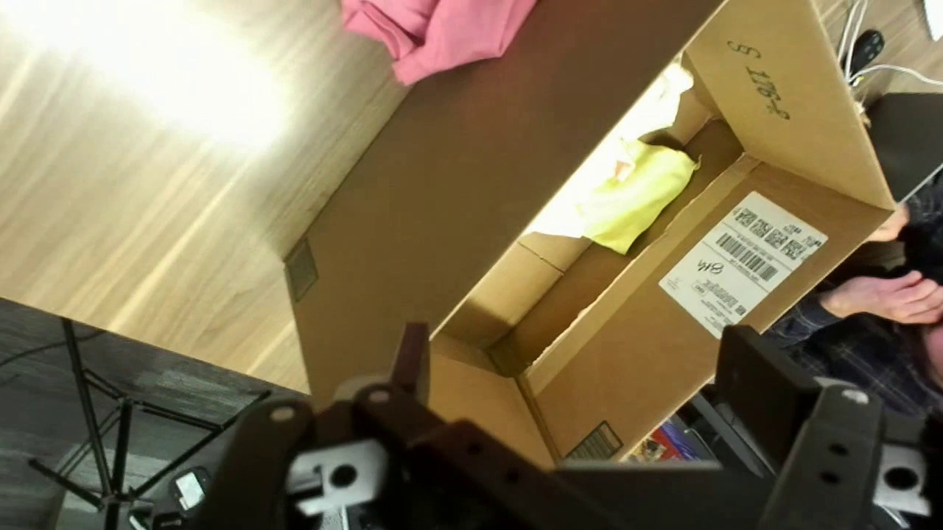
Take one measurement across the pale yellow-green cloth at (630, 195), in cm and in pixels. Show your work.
Real size ≈ 15.1 cm
Edge pixels: (597, 243), (665, 147)
Size in the image = sqrt((665 - 597)^2 + (243 - 147)^2) = 118 px
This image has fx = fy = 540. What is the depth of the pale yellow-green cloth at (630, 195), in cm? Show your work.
Depth = focal length * real size / size in the image = 540 * 15.1 / 118 = 69.1 cm
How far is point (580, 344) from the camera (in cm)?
69.6
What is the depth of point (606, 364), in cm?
66.3
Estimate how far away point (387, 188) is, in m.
0.510
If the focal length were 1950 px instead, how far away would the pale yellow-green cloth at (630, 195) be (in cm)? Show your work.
Depth = focal length * real size / size in the image = 1950 * 15.1 / 118 = 249.5 cm
